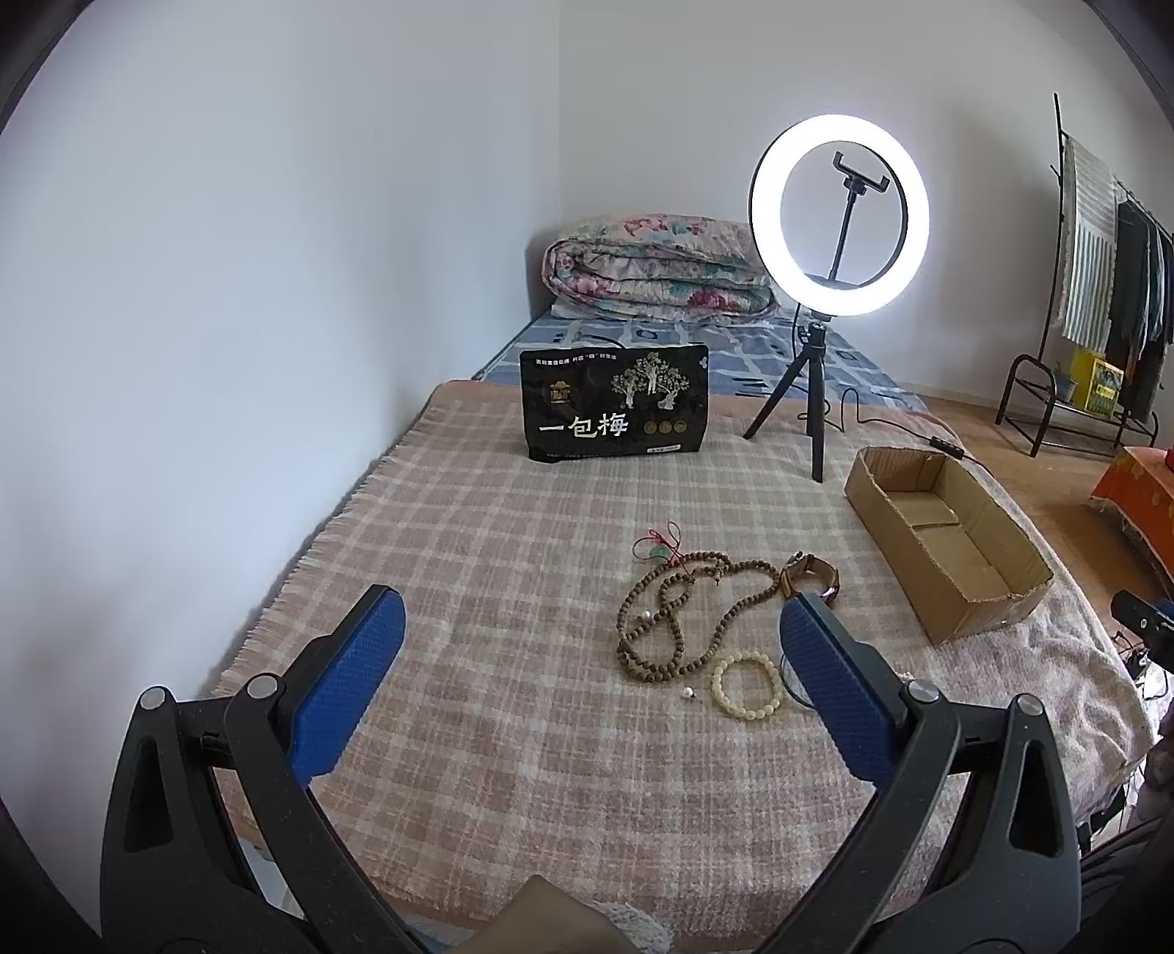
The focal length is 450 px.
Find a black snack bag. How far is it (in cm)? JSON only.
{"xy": [588, 402], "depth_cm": 55.2}
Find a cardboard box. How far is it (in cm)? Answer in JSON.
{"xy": [968, 568], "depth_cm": 36.4}
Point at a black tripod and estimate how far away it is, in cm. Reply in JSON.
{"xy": [858, 183], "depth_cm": 37.4}
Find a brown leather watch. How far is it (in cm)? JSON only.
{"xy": [800, 564], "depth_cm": 38.6}
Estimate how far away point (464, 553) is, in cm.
42.2
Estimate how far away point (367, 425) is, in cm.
55.5
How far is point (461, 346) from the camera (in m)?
0.843
